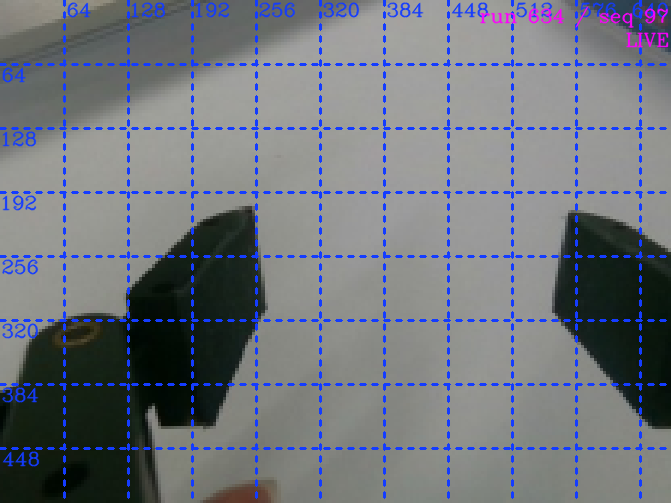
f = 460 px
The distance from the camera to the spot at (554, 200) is 20.0 centimetres.
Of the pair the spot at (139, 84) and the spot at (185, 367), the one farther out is the spot at (139, 84).
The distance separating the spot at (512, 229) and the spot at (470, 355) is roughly 6.2 centimetres.
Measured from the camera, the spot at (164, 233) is 17.9 centimetres away.
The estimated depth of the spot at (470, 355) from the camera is 16.2 centimetres.
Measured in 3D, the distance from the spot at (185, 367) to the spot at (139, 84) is 18.0 centimetres.
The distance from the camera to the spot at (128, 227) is 18.0 centimetres.
